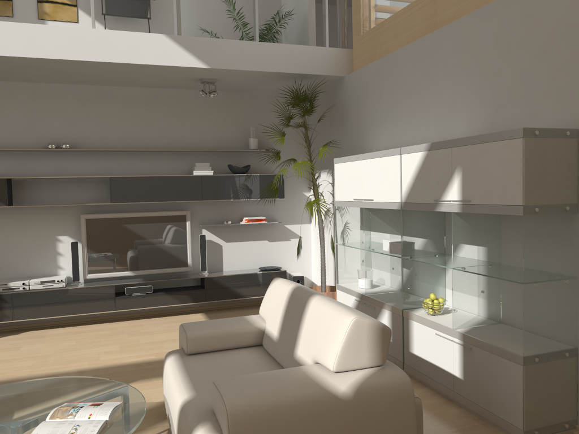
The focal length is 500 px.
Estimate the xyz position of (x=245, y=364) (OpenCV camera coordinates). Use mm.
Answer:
(-262, 873, 2959)

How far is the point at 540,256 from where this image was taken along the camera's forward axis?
9.08ft

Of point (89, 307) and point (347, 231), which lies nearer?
point (347, 231)

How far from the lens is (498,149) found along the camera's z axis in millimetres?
2874

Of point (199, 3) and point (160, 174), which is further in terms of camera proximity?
point (199, 3)

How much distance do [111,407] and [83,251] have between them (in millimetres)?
3531

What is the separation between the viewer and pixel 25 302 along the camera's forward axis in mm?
5282

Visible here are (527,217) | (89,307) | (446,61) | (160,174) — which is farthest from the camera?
(160,174)

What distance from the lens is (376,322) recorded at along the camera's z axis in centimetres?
244

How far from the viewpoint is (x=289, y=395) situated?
2.18 metres

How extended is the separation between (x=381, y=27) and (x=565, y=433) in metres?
3.81

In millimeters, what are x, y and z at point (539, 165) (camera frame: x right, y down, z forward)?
(1363, -279, 2739)

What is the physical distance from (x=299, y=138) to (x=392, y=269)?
264 cm

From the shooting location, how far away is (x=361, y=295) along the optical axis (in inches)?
179

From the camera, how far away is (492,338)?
3124mm

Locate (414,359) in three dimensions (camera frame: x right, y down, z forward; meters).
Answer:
(0.94, 1.07, 3.78)

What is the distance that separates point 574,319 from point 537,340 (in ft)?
0.94

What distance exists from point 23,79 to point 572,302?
17.8ft

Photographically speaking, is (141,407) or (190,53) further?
(190,53)

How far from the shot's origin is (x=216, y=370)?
2869mm

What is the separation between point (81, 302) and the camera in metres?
5.47

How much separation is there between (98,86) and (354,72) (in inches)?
114

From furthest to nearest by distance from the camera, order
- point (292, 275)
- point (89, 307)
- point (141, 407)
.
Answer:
point (292, 275) → point (89, 307) → point (141, 407)
